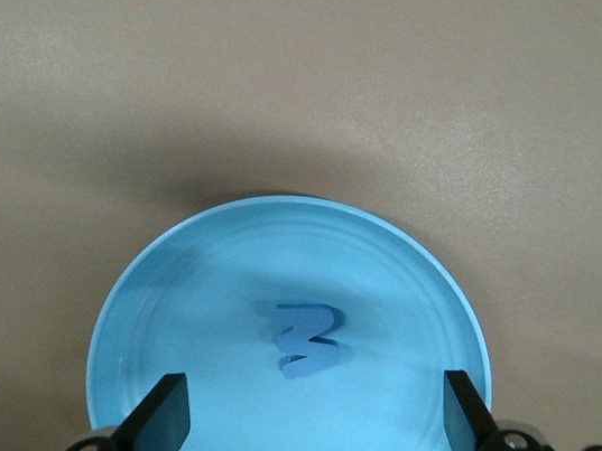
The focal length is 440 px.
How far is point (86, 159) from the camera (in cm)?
22.2
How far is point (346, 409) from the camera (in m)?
0.232
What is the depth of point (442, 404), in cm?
22.8
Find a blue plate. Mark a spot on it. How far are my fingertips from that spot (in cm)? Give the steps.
Where the fingertips would meet: pixel (316, 377), depth ≈ 16.4 cm
Blue plate: pixel (190, 308), depth ≈ 22.5 cm
Forward = object depth - fingertip depth = 22.5 - 16.4 = 6.1 cm
Right of the fingertips ≈ -7.0 cm
Down from the fingertips ≈ -1.4 cm
Straight-line distance = √(forward² + right² + down²) = √(6.1² + (-7.0)² + (-1.4)²) = 9.4 cm
